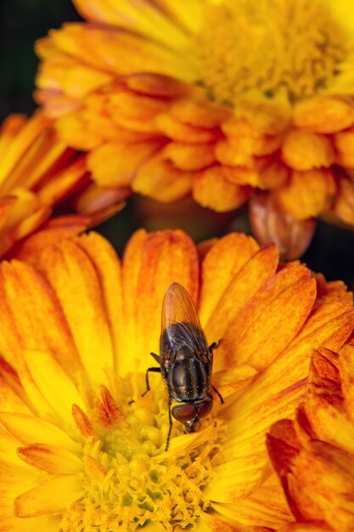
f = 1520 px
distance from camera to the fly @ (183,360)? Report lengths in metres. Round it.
0.09 m
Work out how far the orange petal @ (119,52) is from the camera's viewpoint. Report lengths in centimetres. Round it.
11 cm
